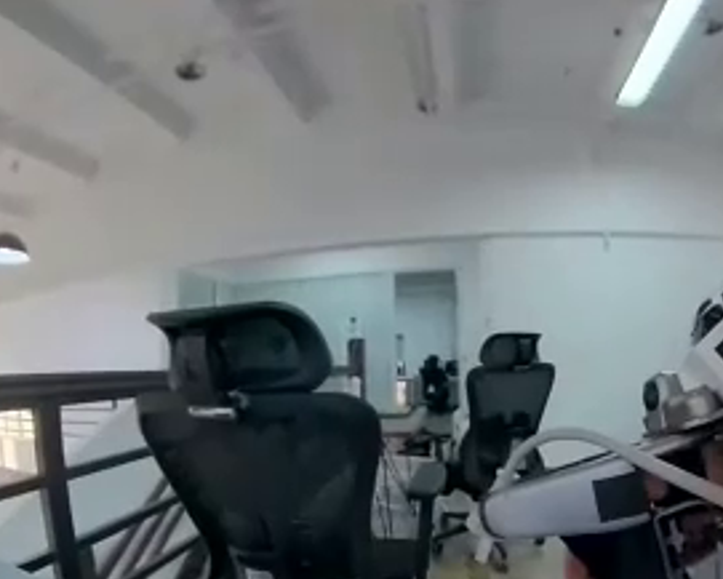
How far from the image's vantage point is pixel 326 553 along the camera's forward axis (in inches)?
26.83

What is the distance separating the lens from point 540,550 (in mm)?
1737

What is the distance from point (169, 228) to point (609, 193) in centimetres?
444.8

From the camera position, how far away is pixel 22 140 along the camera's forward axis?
3.553 meters

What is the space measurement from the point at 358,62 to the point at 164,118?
2027 millimetres

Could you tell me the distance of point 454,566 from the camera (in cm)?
165.5

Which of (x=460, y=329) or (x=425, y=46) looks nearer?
(x=425, y=46)

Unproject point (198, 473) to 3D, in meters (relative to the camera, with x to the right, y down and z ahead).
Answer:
(-0.331, 0.357, 0.711)

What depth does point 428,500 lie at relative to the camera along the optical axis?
0.883 meters

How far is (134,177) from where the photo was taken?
4591mm

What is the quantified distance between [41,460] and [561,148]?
4.137 metres

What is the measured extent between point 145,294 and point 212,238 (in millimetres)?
1057

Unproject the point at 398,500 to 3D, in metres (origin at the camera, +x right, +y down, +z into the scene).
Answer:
(0.271, 1.482, 2.566)

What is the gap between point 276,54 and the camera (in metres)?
3.261

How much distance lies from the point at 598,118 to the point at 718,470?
426.1cm

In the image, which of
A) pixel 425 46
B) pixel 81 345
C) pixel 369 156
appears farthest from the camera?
pixel 81 345

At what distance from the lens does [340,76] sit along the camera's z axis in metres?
3.663

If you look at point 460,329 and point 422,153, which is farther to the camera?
point 460,329

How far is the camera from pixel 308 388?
641 mm

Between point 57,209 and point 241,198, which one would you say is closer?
point 241,198

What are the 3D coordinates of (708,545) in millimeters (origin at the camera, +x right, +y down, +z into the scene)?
(168, 111, 129)

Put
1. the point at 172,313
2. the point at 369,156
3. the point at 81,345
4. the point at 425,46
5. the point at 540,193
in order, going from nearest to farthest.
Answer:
the point at 172,313 < the point at 425,46 < the point at 540,193 < the point at 369,156 < the point at 81,345

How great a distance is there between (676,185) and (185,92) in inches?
183.57
